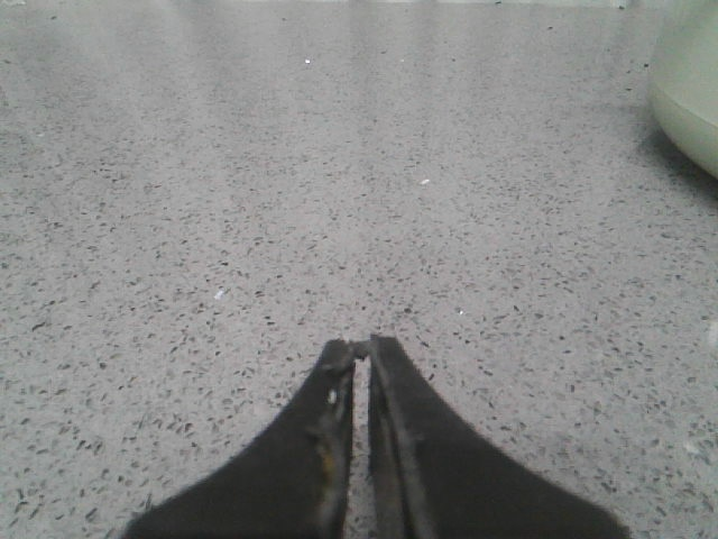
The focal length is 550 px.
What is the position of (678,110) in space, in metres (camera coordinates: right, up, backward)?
(0.145, 0.062, -0.255)

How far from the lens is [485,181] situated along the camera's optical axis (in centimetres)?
27.5

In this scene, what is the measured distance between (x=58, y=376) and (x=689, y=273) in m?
0.23

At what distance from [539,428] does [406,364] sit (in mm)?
79

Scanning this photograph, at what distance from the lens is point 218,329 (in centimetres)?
18.9

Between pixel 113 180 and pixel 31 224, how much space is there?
45 millimetres

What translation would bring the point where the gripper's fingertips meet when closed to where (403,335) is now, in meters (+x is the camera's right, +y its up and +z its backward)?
(0.015, 0.003, -0.070)

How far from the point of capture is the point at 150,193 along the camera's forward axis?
0.867ft

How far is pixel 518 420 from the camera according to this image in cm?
16.0

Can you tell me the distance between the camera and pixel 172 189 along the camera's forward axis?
0.27m

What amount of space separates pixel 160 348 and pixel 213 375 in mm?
23

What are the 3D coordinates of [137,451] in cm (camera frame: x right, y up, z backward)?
(-6.0, -5.5, -15.1)

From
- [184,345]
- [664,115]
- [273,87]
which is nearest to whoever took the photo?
[184,345]

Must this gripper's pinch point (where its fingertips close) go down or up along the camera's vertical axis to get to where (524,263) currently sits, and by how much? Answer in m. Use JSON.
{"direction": "up", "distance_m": 0.027}

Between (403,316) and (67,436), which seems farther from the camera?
(403,316)

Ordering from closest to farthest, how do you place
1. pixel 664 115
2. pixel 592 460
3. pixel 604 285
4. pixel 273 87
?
1. pixel 592 460
2. pixel 604 285
3. pixel 664 115
4. pixel 273 87

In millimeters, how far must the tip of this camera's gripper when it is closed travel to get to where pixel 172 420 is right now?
70

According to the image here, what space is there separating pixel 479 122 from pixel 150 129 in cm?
19.5

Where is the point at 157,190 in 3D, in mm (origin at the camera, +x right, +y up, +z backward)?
(-97, 27, -267)

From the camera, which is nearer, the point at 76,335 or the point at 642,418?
the point at 642,418

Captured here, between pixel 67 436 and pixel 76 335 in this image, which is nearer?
pixel 67 436

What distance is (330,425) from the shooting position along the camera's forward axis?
0.256ft

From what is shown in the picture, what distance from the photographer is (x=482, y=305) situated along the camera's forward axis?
199mm

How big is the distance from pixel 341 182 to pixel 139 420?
15.1 cm

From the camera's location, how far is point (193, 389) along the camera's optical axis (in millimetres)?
168

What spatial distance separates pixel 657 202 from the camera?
257 millimetres

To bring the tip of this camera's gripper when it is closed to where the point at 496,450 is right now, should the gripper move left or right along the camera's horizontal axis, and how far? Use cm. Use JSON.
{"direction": "right", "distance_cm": 1.8}
